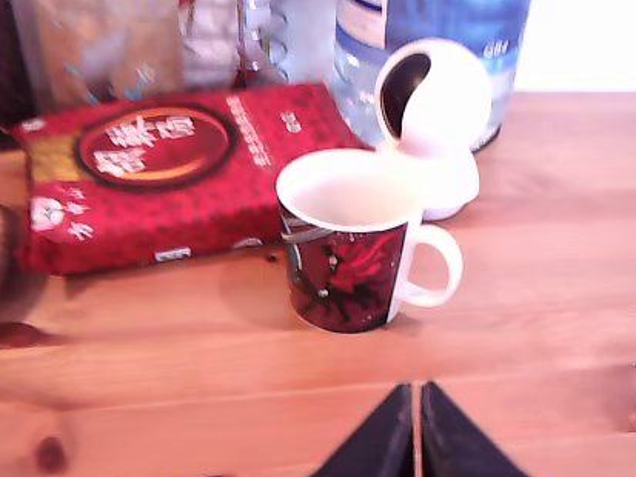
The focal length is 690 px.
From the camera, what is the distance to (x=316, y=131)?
0.498 metres

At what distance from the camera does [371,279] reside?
0.371m

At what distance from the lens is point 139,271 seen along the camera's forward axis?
43.8 cm

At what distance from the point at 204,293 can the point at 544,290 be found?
21.1cm

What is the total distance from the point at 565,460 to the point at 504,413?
38 mm

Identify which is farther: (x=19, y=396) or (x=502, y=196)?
(x=502, y=196)

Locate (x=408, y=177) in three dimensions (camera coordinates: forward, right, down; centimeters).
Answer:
(38.3, 5.0, -3.4)

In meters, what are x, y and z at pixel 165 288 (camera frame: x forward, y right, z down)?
(0.425, -0.090, 0.030)

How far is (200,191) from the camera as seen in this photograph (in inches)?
17.26

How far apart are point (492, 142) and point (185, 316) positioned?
32.7 centimetres

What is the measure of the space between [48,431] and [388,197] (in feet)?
0.681

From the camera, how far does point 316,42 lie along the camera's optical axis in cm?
63.3

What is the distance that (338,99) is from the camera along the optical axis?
1.927 ft

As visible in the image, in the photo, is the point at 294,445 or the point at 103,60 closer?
the point at 294,445

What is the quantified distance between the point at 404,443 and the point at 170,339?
30.5 cm

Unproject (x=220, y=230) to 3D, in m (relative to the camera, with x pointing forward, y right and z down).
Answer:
(0.436, -0.059, -0.005)

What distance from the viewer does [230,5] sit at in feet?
1.801

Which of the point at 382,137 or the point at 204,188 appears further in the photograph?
the point at 382,137

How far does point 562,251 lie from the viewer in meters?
0.466

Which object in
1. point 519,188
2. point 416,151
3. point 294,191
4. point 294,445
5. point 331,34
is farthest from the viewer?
point 331,34

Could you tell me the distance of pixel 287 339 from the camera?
0.391 meters

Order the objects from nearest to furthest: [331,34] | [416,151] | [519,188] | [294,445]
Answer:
[294,445] < [416,151] < [519,188] < [331,34]

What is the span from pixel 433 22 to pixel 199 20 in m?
0.182
